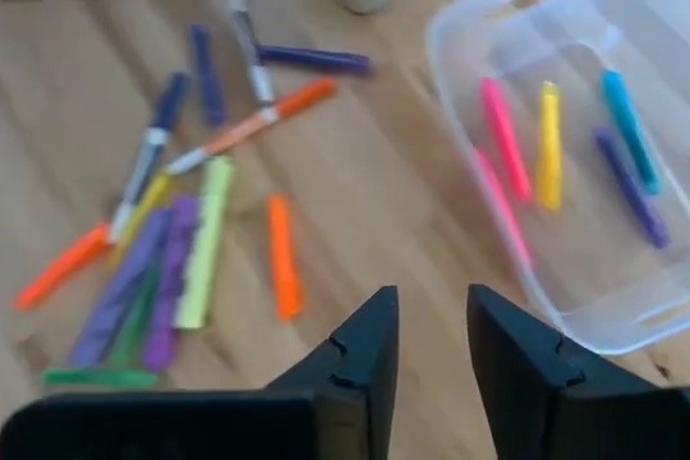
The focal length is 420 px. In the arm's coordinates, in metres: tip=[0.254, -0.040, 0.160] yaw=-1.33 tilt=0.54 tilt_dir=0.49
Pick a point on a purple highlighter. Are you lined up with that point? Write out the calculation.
Purple highlighter: pixel (157, 352)
Going straight down, the gripper lands at: (450, 300)
Error right in the image: about -0.196 m
Error up in the image: about -0.036 m
Image right, in the arm's axes = (cos(yaw), sin(yaw)) = (cos(-1.33), sin(-1.33)) = (0.238, -0.971)
Image up, in the arm's axes = (-sin(yaw), cos(yaw)) = (0.971, 0.238)
Move = error right * image right + error up * image up = -0.196 * (0.238, -0.971) + (-0.036) * (0.971, 0.238) = (-0.082, 0.182) m
New position = tip + move = (0.254, -0.040) + (-0.082, 0.182) = (0.172, 0.142) m
Length of the move = sqrt((-0.082)^2 + 0.182^2) = 0.200 m
Lined up (within 0.02 m)? 0.200 >= 0.02, so no
